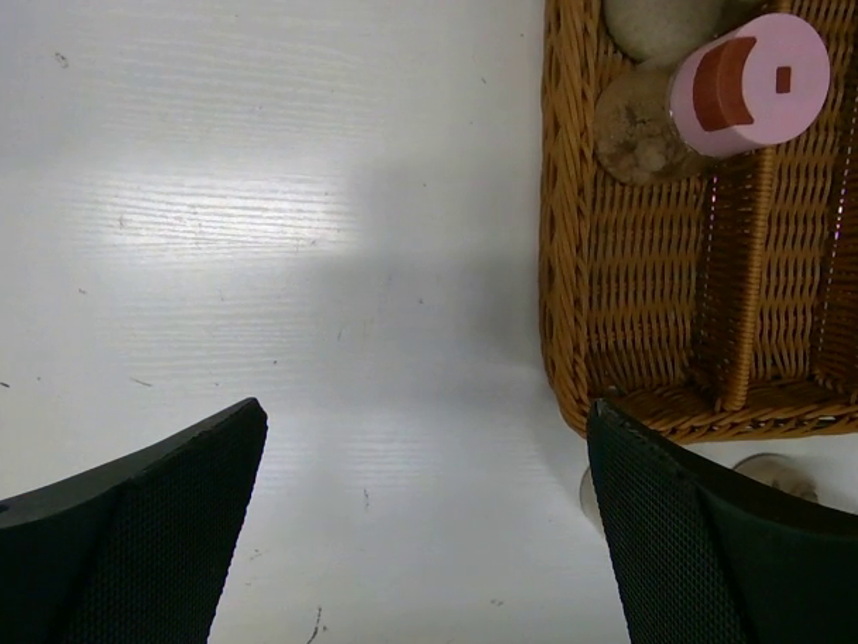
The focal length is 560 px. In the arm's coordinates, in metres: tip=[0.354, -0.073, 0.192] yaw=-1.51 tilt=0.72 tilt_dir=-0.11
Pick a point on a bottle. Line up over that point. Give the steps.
Bottle: pixel (750, 91)
Spot straight below the gripper: (390, 319)
Offset right in the image ≈ 0.130 m
Offset up in the image ≈ 0.101 m
Image right, in the arm's axes = (cos(yaw), sin(yaw)) = (cos(-1.51), sin(-1.51)) = (0.061, -0.998)
Image up, in the arm's axes = (-sin(yaw), cos(yaw)) = (0.998, 0.061)
Move = offset right × image right + offset up × image up = 0.130 × (0.061, -0.998) + 0.101 × (0.998, 0.061) = (0.109, -0.124) m
Target = tip + move = (0.354, -0.073) + (0.109, -0.124) = (0.463, -0.197) m
Distance to move = √(0.109² + (-0.124)²) = 0.165 m
Lined up already (within 0.02 m)? 0.165 ≥ 0.02, so no
